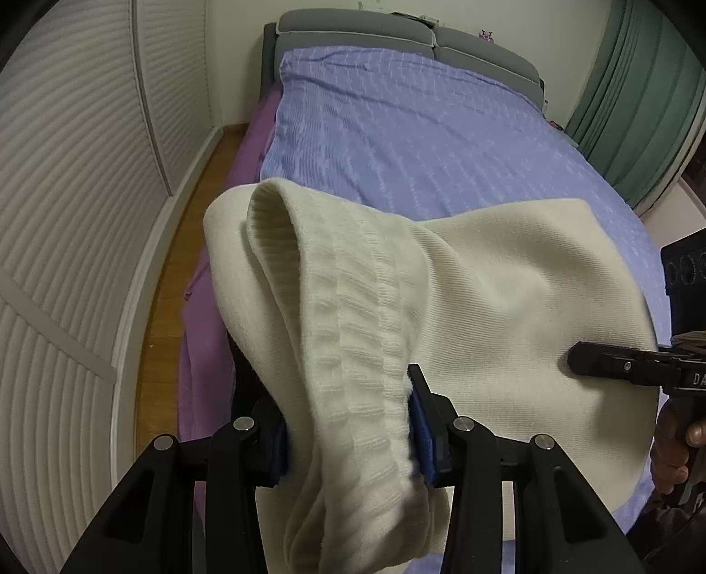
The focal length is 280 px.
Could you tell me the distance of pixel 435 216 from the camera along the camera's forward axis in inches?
17.77

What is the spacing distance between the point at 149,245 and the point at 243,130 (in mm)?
1324

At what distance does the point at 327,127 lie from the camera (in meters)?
0.63

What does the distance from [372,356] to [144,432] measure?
37.88 inches

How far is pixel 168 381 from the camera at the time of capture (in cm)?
73.8

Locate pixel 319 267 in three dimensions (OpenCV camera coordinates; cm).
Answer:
(-1.2, -0.7, 9.7)

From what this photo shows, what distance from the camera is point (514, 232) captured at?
17.8cm

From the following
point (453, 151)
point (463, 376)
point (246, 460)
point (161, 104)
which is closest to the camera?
point (246, 460)

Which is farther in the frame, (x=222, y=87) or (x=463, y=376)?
(x=222, y=87)

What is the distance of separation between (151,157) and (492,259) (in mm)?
1340

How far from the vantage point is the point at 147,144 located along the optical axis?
0.83 meters

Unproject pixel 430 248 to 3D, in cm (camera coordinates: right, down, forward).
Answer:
(4.9, -2.5, 17.2)

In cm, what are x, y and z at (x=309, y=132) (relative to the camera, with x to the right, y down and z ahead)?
(-10.4, -37.5, 60.3)

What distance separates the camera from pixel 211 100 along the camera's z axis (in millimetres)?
1480

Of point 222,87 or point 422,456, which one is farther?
point 222,87

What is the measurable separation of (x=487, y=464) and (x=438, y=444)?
0.02 m

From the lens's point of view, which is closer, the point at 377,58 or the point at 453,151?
the point at 453,151

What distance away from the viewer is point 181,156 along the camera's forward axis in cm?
120.3

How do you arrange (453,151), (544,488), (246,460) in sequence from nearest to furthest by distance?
(544,488) → (246,460) → (453,151)

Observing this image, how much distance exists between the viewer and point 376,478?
0.07 meters

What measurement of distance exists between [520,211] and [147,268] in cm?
115.4

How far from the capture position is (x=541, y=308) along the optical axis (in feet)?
0.55

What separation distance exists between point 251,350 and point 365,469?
2.33 inches
